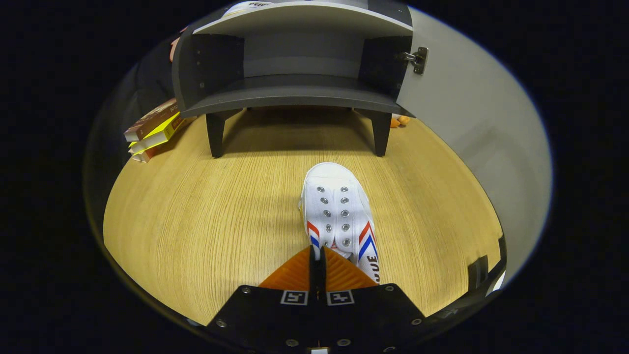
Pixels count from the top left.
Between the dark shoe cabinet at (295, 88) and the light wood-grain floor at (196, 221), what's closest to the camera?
the light wood-grain floor
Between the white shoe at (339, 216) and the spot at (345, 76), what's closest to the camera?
the white shoe at (339, 216)
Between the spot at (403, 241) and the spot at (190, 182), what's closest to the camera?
the spot at (403, 241)
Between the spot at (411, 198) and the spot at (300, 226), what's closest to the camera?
the spot at (300, 226)
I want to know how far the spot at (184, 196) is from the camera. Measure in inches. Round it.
~7 inches
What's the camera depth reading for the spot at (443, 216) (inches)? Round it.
~8 inches
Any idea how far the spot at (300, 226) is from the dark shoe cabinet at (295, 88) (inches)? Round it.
~8 inches
